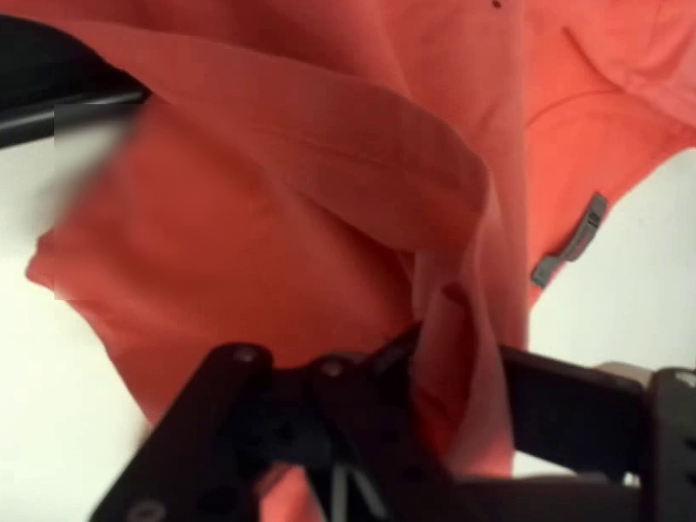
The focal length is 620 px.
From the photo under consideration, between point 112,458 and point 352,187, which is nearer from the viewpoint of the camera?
point 352,187

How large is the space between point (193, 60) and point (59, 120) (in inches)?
4.24

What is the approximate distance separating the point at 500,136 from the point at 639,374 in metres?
0.094

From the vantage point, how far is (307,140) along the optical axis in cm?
17.2

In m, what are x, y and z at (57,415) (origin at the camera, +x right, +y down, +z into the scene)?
(-0.153, 0.082, 0.320)

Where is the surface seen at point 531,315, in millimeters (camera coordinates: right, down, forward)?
(121, 36, 418)

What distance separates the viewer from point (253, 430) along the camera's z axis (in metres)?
0.106

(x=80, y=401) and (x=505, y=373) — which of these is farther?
(x=80, y=401)

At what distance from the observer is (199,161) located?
0.842 feet

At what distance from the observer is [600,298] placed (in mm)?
436

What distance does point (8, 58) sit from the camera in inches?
9.74

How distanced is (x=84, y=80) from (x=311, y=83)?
5.47 inches

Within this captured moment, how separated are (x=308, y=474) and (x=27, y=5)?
0.616 ft

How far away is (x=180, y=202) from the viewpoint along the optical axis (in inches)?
10.38

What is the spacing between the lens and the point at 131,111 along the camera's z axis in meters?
0.257

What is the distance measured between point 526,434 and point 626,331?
1.285ft

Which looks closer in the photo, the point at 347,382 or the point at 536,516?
the point at 536,516

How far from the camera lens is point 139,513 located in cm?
8.6

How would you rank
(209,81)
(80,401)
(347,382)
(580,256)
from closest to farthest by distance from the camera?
(347,382) < (209,81) < (80,401) < (580,256)

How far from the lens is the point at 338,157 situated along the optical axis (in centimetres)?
17.3

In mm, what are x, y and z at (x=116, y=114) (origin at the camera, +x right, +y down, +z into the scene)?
(-97, -61, 256)

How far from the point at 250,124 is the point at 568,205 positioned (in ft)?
0.862

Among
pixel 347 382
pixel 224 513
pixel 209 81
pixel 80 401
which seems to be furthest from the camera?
pixel 80 401
